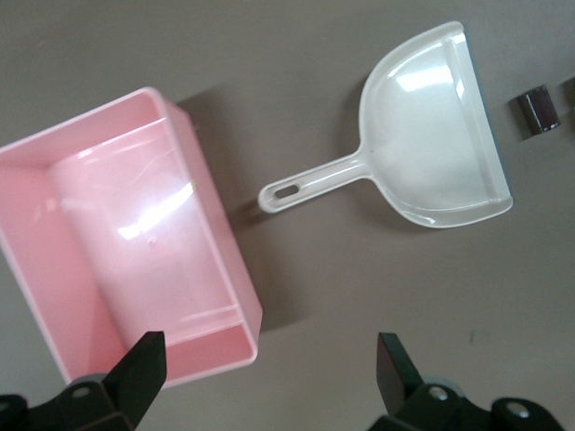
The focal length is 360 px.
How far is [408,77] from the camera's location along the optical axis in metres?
0.443

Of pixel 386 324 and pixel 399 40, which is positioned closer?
pixel 399 40

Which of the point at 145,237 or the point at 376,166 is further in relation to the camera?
the point at 145,237

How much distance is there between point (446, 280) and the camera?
0.472 meters

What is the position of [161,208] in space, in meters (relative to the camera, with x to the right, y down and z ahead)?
(-0.173, -0.010, 0.496)

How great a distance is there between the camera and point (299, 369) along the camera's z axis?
1.659 feet

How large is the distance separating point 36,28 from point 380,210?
512 millimetres

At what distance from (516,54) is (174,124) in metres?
0.415

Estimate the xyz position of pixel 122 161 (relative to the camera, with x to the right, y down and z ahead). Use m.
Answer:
(-0.225, -0.074, 0.492)

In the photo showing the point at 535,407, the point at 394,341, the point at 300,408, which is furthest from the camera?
the point at 300,408

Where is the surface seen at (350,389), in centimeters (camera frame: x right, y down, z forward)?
(8.9, 24.6, 50.3)

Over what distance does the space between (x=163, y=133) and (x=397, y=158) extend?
30.7cm

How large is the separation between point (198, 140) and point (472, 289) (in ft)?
1.356

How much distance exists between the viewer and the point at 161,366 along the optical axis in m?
0.149

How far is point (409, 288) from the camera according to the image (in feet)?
1.567

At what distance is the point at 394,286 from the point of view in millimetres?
479

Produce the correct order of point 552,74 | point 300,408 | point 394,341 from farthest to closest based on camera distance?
point 300,408
point 552,74
point 394,341

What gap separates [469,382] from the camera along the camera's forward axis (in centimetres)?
48.7

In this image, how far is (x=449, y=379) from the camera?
489 mm

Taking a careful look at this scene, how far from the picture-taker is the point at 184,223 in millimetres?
496

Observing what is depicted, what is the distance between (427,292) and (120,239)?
0.429m

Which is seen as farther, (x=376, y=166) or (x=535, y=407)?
(x=376, y=166)

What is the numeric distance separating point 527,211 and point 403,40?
26.7 centimetres
